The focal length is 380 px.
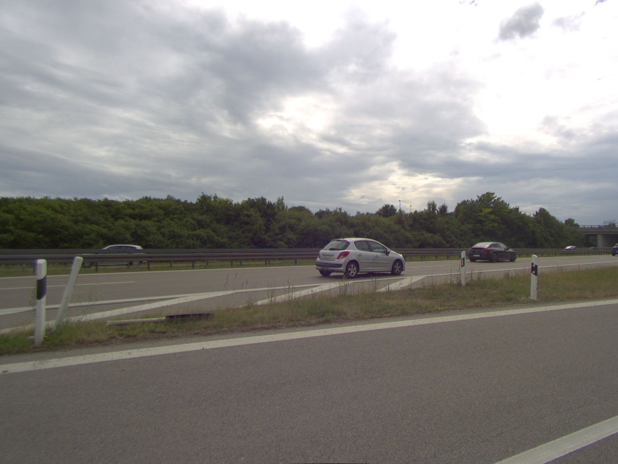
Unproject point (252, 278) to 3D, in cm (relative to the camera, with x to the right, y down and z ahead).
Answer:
(-182, 147, 1258)

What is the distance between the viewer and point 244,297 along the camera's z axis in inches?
341

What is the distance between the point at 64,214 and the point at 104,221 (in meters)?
3.23

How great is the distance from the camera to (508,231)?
76.3 meters

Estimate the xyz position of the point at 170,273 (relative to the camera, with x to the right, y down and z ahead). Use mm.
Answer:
(-5147, 1475, 14632)

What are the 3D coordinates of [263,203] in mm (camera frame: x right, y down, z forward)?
(-5391, -3260, 45620)

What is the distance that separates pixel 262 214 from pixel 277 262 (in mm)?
33011

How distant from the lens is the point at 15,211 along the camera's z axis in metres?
31.6

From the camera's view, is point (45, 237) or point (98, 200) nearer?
point (45, 237)

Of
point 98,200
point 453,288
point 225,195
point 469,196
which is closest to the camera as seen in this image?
point 453,288

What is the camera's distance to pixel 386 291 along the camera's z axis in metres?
9.15

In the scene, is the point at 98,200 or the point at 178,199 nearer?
the point at 98,200

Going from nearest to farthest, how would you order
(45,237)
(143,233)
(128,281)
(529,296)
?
(529,296) < (128,281) < (45,237) < (143,233)

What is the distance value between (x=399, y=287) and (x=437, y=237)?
54255 millimetres

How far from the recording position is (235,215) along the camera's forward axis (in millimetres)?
44723

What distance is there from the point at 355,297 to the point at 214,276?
6.46 meters

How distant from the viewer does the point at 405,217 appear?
64.6 m

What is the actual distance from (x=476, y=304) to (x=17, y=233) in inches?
1337

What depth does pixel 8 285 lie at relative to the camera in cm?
1064

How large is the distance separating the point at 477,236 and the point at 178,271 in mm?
67063

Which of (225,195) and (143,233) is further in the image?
(225,195)

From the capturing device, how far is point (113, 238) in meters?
33.4

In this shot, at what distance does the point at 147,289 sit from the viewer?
33.4 feet
